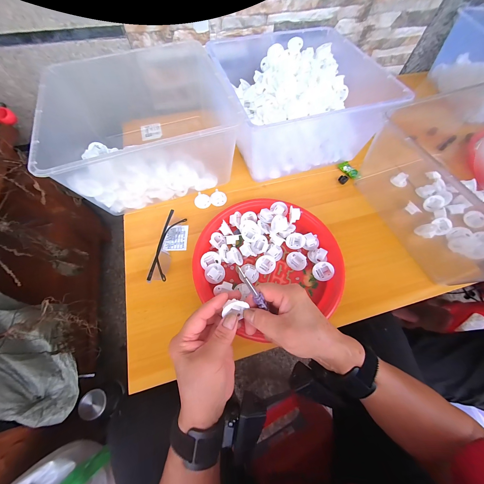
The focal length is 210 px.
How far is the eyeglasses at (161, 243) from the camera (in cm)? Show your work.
Endpoints: (173, 210), (148, 282)
Actual size ~ 13.3 cm
Apparent size = sqrt((173 - 148)**2 + (282 - 210)**2) = 76 px
Distance from the camera = focal length * actual size / apparent size = 210 * 13.3 / 76 = 36.8 cm
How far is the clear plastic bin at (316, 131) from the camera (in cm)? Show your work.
Endpoints: (236, 139), (414, 95)
Actual size ~ 40.7 cm
Apparent size = sqrt((414 - 236)**2 + (139 - 95)**2) = 183 px
Distance from the camera = focal length * actual size / apparent size = 210 * 40.7 / 183 = 46.7 cm
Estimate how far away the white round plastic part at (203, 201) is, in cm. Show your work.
Endpoints: (193, 201), (210, 201)
Actual size ~ 3.4 cm
Apparent size = 210 - 193 = 17 px
Distance from the camera = focal length * actual size / apparent size = 210 * 3.4 / 17 = 42.0 cm
